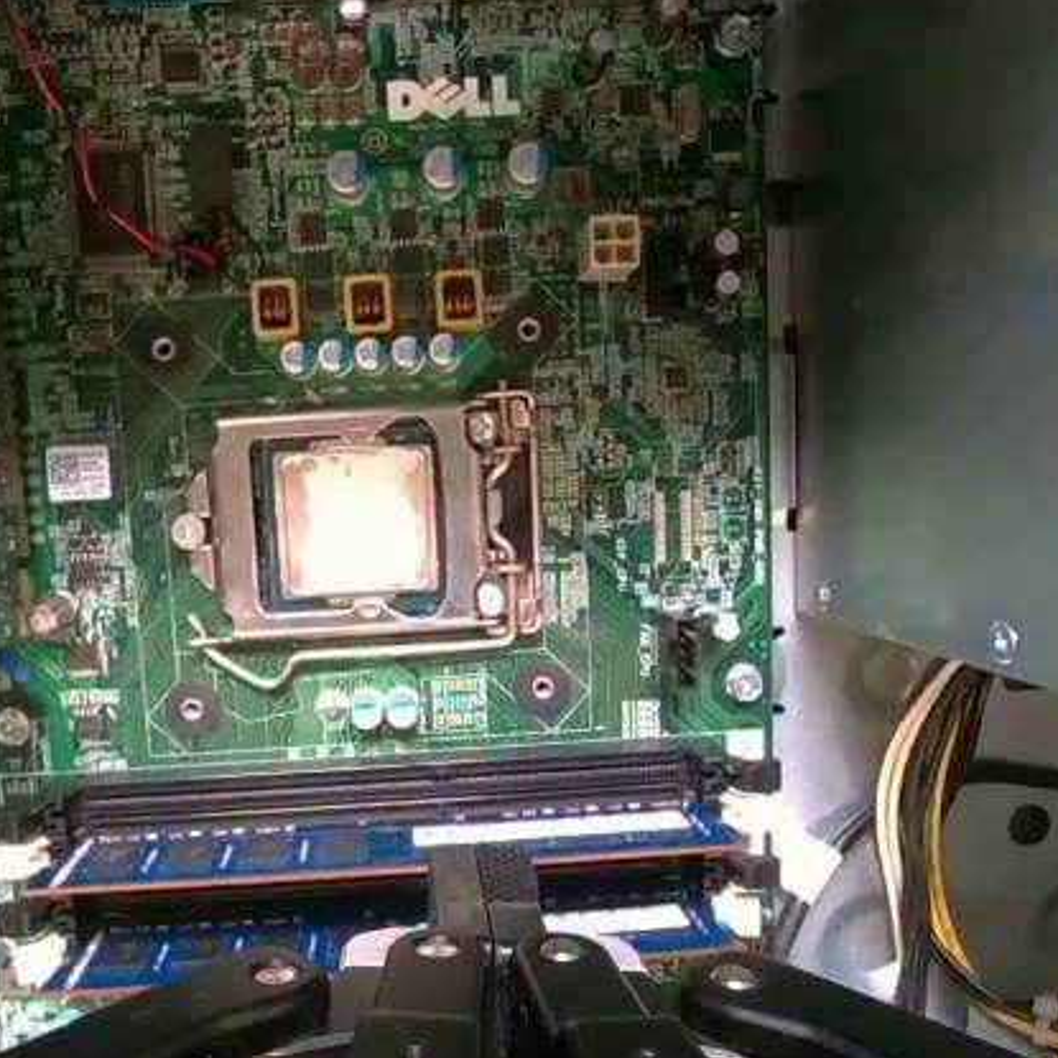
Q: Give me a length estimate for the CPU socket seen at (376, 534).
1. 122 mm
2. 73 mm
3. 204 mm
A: 2
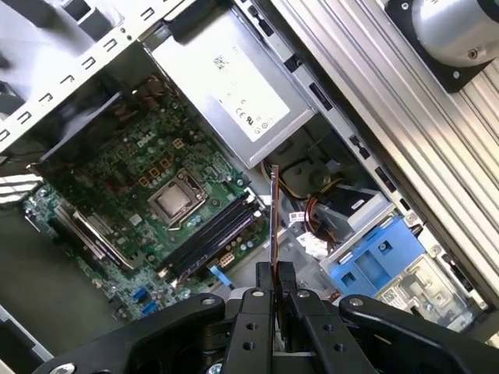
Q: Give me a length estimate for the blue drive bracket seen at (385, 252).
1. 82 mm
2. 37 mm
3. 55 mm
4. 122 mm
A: 1
